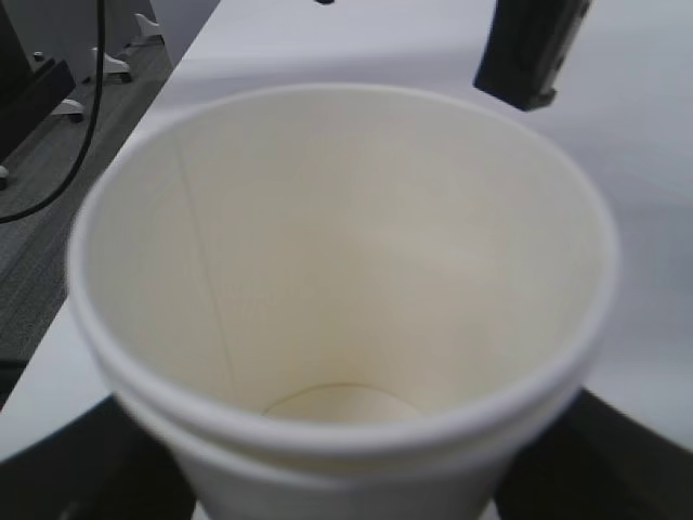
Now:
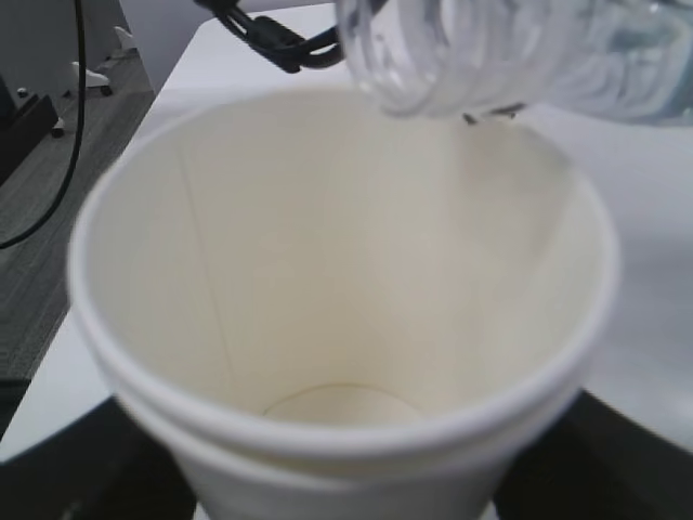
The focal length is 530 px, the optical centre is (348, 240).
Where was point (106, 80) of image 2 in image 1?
[126, 67]
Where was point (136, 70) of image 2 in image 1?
[156, 58]
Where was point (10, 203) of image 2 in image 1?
[26, 186]
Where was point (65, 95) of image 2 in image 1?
[85, 82]
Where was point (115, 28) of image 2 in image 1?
[136, 15]
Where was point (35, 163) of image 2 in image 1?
[52, 147]
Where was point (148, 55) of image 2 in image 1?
[168, 34]
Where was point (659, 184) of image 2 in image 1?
out of view
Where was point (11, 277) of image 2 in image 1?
[25, 260]
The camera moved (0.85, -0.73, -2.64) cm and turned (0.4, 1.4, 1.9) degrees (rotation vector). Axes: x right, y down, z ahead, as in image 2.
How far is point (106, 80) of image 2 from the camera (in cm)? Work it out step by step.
Match in image 1: (126, 67)
Lens distortion: small
Corrected for the turn = (126, 67) rotated by (-0.4, -1.4, -1.9) degrees = (106, 77)
Disparity in y = 77 − 80 = -3 px, too small to triangulate
Estimated depth ≈ 242.1 cm
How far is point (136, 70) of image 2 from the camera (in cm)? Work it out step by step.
Match in image 1: (156, 58)
Lens distortion: small
Corrected for the turn = (156, 58) rotated by (-0.4, -1.4, -1.9) degrees = (136, 67)
Disparity in y = 67 − 70 = -3 px, too small to triangulate
Estimated depth ≈ 257.3 cm
